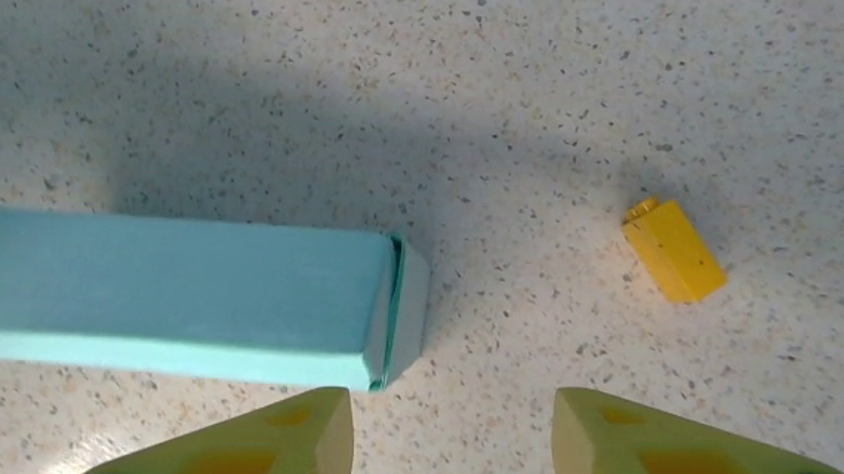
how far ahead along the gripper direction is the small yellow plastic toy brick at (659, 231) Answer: Estimated 12.7 centimeters.
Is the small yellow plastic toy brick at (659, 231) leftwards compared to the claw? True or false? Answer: false
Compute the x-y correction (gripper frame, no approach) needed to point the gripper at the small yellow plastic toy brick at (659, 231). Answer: Go 8.1 centimeters to the right and 3.7 centimeters down.
